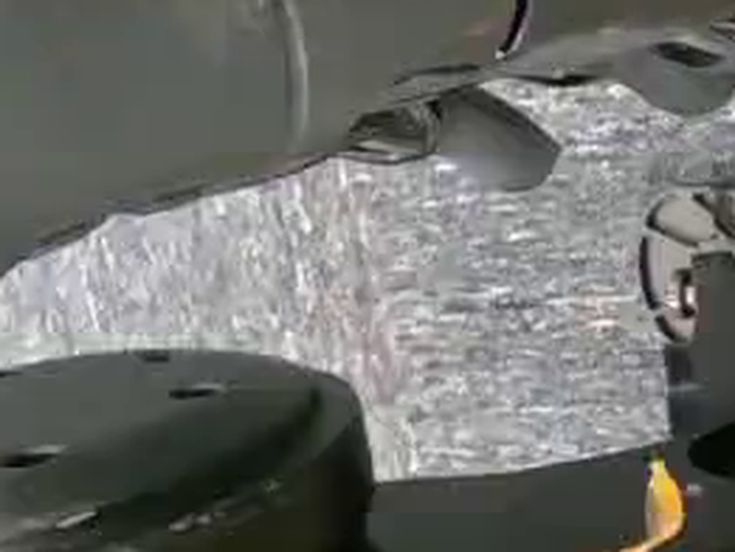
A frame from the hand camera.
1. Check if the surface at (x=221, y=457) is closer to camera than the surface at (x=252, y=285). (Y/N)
Y
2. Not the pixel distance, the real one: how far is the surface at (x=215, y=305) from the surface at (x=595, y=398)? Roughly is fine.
312 millimeters
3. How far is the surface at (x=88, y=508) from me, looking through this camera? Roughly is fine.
186 millimeters
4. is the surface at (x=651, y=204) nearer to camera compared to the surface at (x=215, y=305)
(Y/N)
Y
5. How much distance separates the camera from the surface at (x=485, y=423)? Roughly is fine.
823 millimeters
